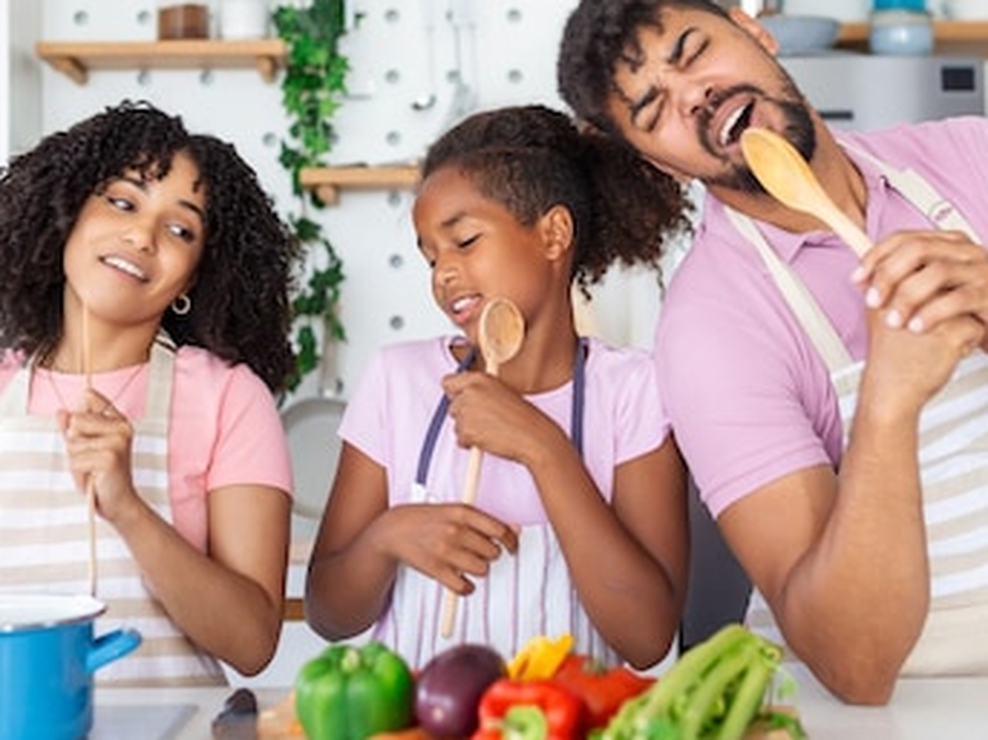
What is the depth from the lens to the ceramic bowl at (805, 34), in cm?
316.2
